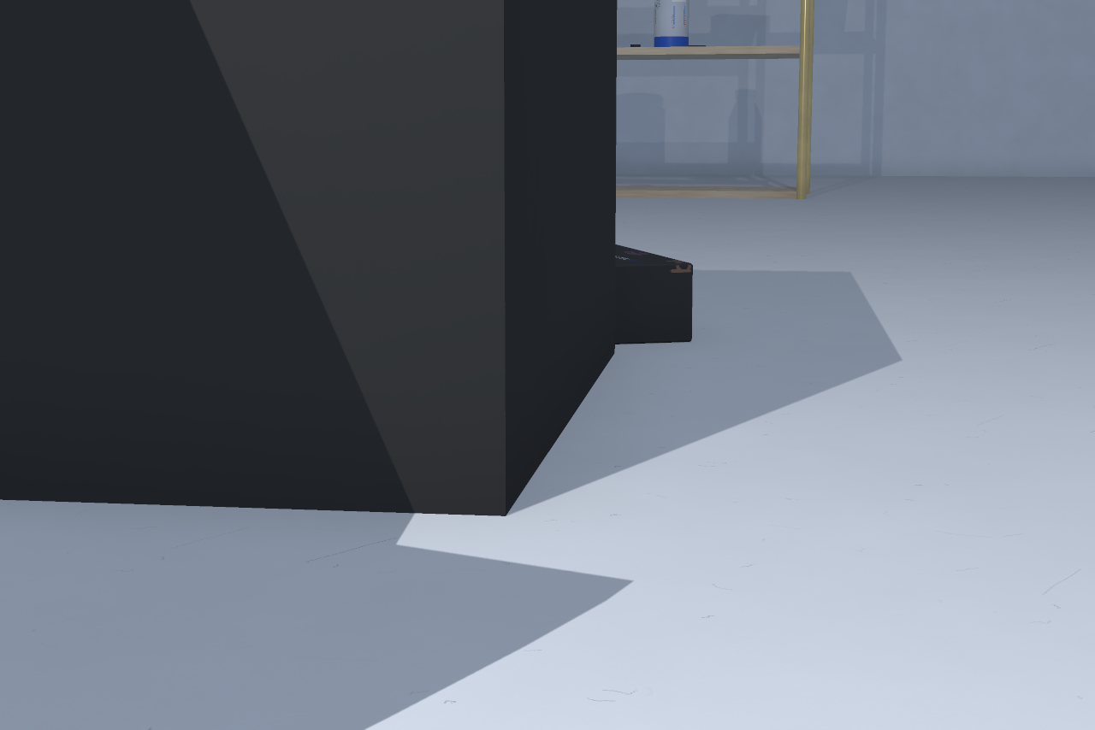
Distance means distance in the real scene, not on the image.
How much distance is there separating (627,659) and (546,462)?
6.96 inches

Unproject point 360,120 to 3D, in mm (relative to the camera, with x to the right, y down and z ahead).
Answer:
(-46, -61, 397)

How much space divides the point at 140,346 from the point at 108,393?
0.016 meters

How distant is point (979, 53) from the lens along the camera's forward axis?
3189 mm

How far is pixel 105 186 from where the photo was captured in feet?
1.338

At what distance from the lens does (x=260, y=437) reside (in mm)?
412

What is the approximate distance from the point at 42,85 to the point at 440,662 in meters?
0.200

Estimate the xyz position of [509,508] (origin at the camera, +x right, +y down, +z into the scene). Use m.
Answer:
(-0.010, 0.037, 0.412)

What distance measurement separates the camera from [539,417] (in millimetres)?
465

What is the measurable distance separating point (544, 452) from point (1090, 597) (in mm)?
184

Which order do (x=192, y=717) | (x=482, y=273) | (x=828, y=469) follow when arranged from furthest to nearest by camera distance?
(x=828, y=469) > (x=482, y=273) > (x=192, y=717)

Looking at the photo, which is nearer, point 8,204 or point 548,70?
point 8,204

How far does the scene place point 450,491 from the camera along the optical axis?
1.337ft

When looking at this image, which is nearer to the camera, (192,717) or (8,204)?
(192,717)

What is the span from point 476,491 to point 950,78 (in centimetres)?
298.2

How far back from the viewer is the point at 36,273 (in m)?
0.414

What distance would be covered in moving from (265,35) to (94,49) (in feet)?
0.147

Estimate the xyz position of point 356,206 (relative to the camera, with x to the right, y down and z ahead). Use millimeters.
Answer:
(-48, -40, 400)

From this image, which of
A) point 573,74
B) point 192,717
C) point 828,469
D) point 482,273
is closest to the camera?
point 192,717

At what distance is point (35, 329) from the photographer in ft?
1.365

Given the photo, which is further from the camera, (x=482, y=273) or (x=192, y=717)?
(x=482, y=273)

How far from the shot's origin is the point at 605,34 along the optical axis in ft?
2.073

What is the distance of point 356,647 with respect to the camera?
30.4 cm
